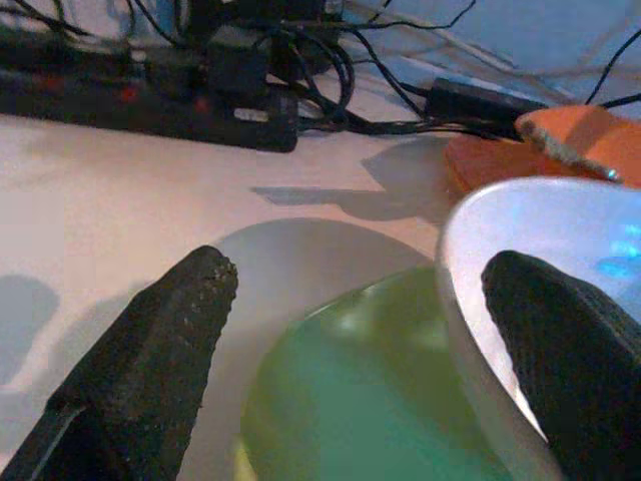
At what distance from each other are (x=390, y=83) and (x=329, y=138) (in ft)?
0.541

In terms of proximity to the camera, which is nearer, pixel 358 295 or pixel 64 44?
pixel 358 295

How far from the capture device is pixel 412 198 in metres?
0.302

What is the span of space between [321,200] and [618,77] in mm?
355

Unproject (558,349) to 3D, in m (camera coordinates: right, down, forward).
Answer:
(0.043, 0.019, 0.073)

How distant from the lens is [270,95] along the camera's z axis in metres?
0.317

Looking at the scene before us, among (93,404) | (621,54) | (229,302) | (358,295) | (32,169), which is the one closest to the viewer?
(93,404)

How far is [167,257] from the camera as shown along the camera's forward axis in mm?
212

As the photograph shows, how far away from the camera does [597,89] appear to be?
16.42 inches

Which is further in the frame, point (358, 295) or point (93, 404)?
point (358, 295)

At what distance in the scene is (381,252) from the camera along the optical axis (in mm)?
247

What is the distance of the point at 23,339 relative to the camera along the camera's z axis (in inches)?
6.36

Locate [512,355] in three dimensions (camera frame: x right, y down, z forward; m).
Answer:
(0.042, 0.024, 0.089)

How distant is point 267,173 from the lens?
294mm

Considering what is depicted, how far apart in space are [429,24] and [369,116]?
15.5cm

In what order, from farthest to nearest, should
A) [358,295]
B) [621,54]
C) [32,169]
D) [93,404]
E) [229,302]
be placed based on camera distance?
[621,54], [32,169], [358,295], [229,302], [93,404]

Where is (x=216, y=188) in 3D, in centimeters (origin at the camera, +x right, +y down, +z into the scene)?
(-7.0, -3.7, 26.8)

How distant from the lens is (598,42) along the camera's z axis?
401 mm

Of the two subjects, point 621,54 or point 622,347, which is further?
point 621,54

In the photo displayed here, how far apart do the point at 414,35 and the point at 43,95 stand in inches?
15.07

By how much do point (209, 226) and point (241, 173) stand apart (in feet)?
0.216

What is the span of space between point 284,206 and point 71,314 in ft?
0.445

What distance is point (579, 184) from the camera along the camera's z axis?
0.161m
